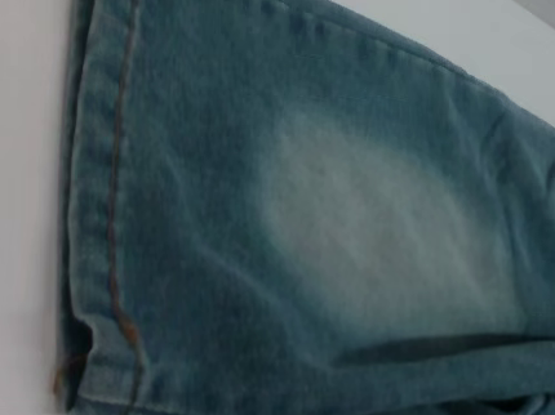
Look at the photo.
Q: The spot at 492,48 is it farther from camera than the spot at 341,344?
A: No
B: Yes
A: B
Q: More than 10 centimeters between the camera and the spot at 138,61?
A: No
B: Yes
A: B
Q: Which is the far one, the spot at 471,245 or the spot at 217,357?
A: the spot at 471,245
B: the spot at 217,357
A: A
